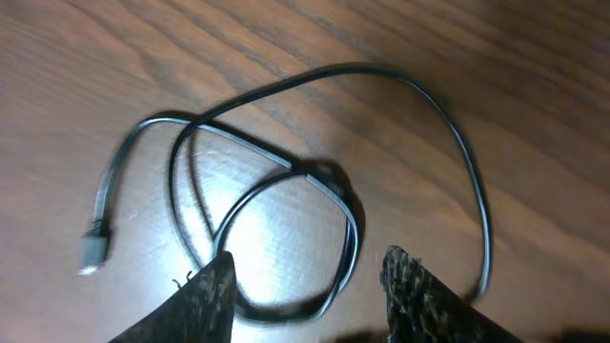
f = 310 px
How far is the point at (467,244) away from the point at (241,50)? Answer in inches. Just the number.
5.9
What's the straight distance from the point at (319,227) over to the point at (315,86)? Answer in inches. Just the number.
2.9
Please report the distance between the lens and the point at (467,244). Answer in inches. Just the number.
6.2
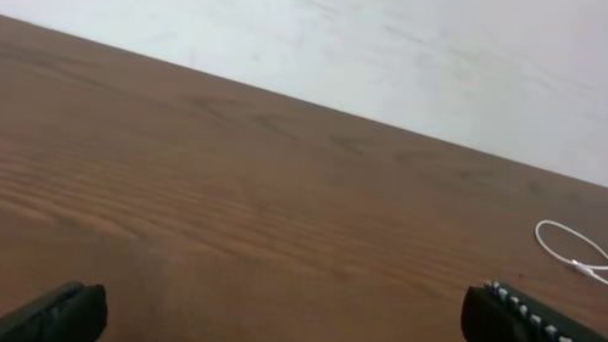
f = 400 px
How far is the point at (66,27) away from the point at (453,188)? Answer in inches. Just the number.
22.8
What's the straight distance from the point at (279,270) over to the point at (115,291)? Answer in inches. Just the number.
4.9
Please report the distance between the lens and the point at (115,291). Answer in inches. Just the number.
10.2
